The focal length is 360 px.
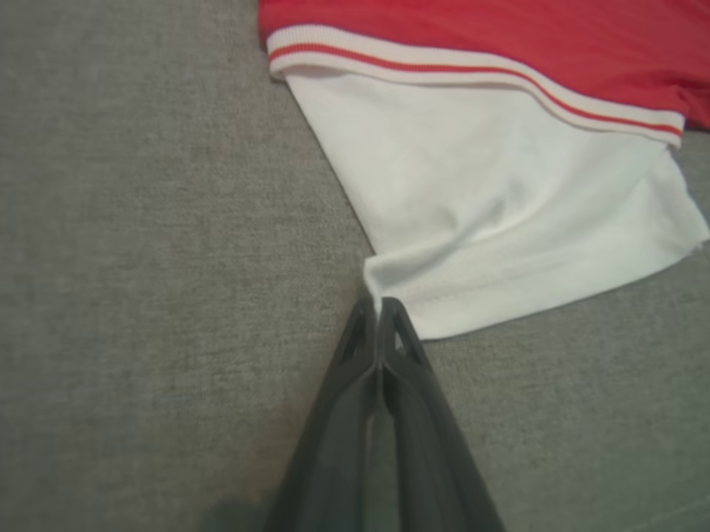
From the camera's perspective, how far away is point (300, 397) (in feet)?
0.29

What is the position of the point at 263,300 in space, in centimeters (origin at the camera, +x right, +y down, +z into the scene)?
(-2.3, 0.9, 9.4)

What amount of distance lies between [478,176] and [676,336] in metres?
0.09

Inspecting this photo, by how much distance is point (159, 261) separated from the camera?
9.3 centimetres

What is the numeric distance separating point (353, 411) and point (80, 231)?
0.08 meters

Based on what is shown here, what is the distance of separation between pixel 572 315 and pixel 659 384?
0.04 m

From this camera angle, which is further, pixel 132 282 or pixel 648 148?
pixel 648 148

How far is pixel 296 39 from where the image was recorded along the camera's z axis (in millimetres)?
118

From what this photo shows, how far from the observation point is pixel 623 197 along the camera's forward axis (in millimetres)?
120

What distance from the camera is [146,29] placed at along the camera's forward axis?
12.2 cm

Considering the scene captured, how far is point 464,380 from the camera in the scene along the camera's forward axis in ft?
0.32

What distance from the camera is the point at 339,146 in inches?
4.41

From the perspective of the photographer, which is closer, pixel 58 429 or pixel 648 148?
pixel 58 429

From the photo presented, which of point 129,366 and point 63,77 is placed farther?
point 63,77

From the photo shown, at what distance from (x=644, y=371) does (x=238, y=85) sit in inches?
6.12

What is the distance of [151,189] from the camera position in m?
0.10

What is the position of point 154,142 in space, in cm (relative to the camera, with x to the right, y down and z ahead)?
(-5.5, -3.4, 10.4)

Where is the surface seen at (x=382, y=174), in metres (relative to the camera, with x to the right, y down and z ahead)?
(0.008, -0.028, 0.110)

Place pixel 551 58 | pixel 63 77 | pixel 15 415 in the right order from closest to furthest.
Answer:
pixel 15 415 < pixel 63 77 < pixel 551 58

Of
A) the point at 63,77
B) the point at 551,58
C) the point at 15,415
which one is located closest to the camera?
the point at 15,415

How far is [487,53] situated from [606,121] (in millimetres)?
52

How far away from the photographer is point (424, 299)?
4.00 inches

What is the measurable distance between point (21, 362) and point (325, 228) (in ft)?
0.24
